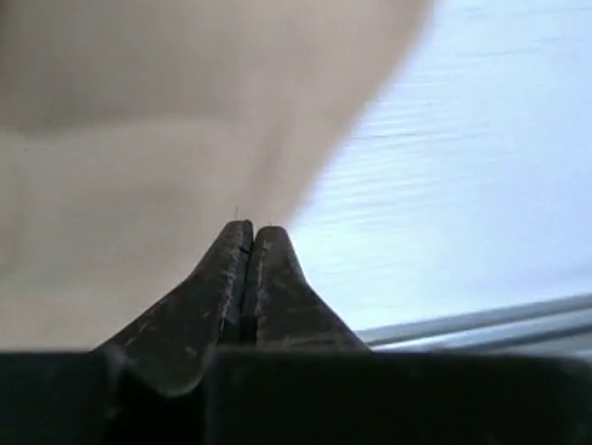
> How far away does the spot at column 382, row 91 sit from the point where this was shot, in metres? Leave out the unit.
0.195
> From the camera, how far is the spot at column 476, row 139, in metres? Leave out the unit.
0.216
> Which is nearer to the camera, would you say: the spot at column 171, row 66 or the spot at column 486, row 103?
spot at column 171, row 66
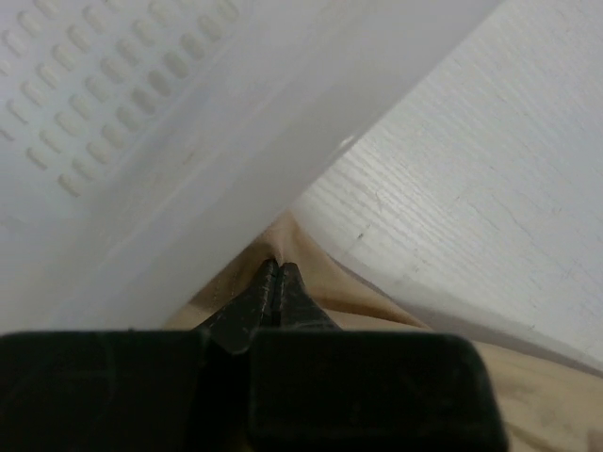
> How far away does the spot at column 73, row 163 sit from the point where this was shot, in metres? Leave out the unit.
0.155
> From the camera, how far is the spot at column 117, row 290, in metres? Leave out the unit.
0.170
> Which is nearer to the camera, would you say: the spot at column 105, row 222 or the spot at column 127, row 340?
spot at column 127, row 340
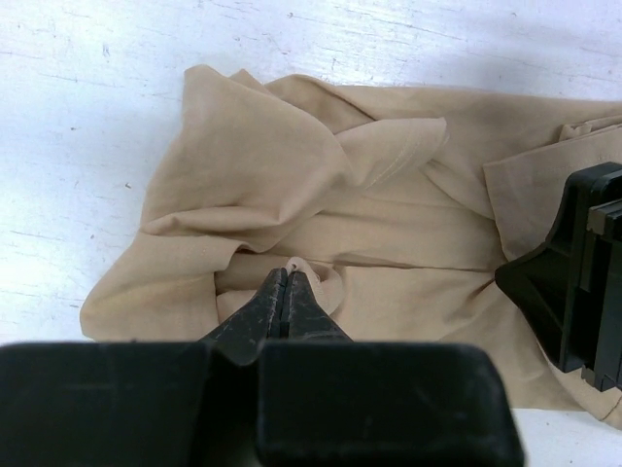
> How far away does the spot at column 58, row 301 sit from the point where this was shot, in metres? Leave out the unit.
0.261
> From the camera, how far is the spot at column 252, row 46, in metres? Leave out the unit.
0.227
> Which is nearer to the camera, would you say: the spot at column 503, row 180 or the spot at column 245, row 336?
spot at column 245, row 336
